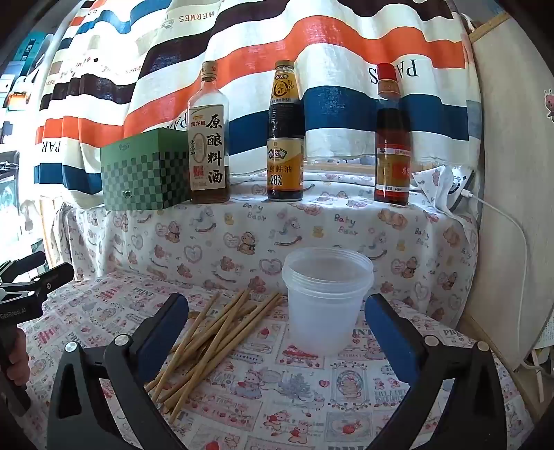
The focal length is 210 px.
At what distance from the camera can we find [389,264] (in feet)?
0.956

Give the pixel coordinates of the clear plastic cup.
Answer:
(325, 301)

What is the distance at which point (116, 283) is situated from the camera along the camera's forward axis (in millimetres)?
333

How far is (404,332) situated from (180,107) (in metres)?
0.508

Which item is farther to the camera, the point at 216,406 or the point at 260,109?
the point at 260,109

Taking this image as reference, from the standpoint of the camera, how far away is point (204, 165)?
311mm

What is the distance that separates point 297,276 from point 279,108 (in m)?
0.252

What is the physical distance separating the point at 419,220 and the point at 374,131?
0.163 metres

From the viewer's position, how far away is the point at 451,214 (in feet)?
0.815

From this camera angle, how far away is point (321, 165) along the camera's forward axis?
41.0 centimetres

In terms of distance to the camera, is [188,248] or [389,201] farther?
[188,248]

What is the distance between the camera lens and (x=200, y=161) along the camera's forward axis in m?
0.308

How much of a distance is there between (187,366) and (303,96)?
399mm

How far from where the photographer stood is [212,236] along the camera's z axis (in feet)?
1.072

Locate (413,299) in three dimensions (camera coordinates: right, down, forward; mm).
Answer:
(230, 111, 293)

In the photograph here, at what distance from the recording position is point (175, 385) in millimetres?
154

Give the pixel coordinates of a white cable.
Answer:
(502,215)

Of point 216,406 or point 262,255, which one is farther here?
point 262,255

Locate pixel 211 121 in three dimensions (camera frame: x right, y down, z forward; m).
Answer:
(-0.103, -0.176, 0.290)

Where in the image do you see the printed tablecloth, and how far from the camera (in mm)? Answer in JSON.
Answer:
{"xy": [312, 398], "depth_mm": 152}

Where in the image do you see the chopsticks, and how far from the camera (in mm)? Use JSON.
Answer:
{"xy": [211, 343], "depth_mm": 212}
